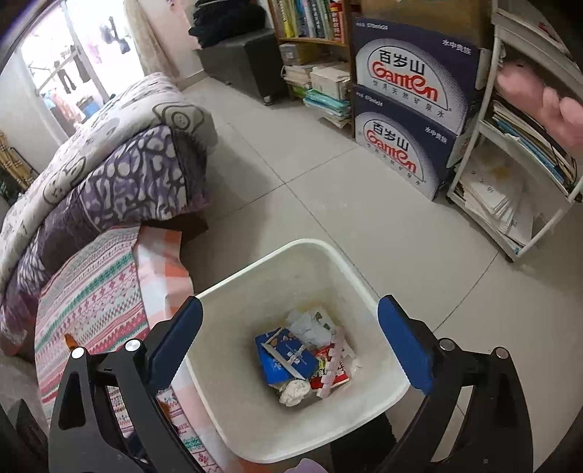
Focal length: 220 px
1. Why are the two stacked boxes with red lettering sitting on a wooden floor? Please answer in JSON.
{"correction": "The floor under the stacked boxes is not wooden; it is made of pale grey tiles.", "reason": "The photo doesn't show why the boxes were put there."}
2. So how far is the blue carton near (282, 358) from point (286, 357)?
about 0.8 cm
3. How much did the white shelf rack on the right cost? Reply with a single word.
Unknown
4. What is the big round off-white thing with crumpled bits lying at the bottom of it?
It is an open plastic tub or bin with some wrappers and scraps inside.
5. dist the red wrapper near (339, 378) to point (361, 219)?
about 40.7 cm
